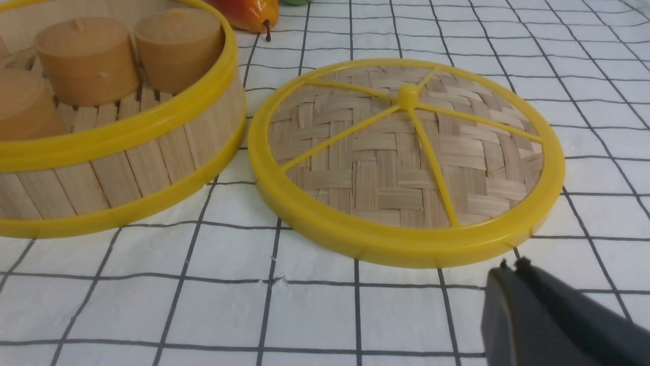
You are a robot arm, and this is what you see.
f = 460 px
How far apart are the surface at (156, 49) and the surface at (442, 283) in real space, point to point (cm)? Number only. 24.9
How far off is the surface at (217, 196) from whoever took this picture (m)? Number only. 0.310
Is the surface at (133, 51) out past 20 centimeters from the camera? Yes.
